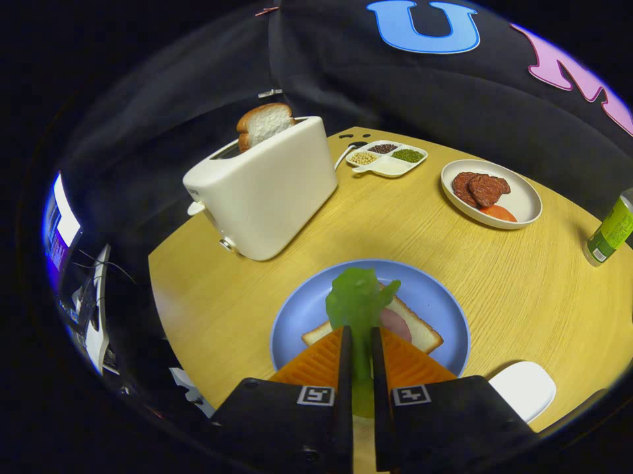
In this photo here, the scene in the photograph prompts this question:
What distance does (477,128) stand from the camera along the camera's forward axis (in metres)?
0.36

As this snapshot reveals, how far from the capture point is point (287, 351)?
0.626 feet

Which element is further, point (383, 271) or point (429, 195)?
point (429, 195)

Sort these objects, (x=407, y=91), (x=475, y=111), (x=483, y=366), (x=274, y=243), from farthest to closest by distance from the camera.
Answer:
(x=407, y=91)
(x=475, y=111)
(x=274, y=243)
(x=483, y=366)

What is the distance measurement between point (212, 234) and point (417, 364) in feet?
1.41

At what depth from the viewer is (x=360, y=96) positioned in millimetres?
571

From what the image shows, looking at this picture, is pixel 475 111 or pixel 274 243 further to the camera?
pixel 475 111

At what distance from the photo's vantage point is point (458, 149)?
0.45 meters

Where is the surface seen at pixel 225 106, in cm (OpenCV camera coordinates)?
(-39.2, -56.7, 63.2)

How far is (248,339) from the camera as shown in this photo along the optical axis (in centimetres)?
23.9

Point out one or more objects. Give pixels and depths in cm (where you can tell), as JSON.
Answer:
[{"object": "leafy greens", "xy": [359, 303]}, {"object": "blue plate", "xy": [444, 309], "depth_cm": 18.1}, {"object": "plated bread", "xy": [421, 332], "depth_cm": 16.7}, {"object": "table", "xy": [530, 283], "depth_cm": 17.1}, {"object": "meat dish", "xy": [517, 204], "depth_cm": 26.0}]

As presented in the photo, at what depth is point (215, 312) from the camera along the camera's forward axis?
281mm

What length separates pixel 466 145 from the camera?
424mm

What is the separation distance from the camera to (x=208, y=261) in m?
0.36

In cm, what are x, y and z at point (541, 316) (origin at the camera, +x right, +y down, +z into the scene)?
(26.7, 11.4, 13.5)

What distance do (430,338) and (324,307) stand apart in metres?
0.12

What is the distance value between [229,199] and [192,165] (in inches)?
26.31

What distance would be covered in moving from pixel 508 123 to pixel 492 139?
73 millimetres
